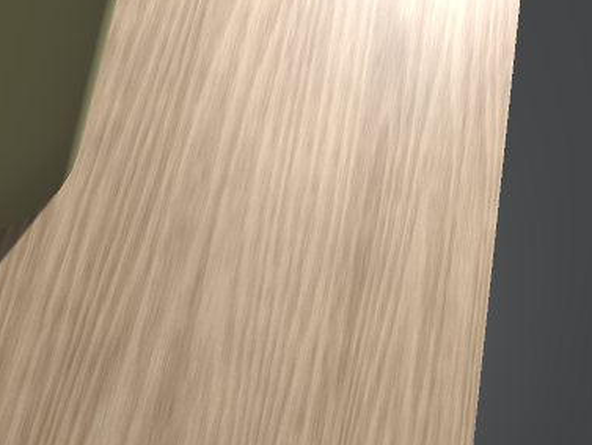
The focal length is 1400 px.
Prompt: How much distance lies between the surface at 297,301 and the surface at 93,277, point to point?
A. 53 mm B. 96 mm
Response: A

Prompt: How far off is the surface at 93,277 from whoever took this picture?
A. 357 mm B. 666 mm
Response: A

Prompt: distance camera the surface at 352,148
A. 396 mm B. 204 mm
Response: A

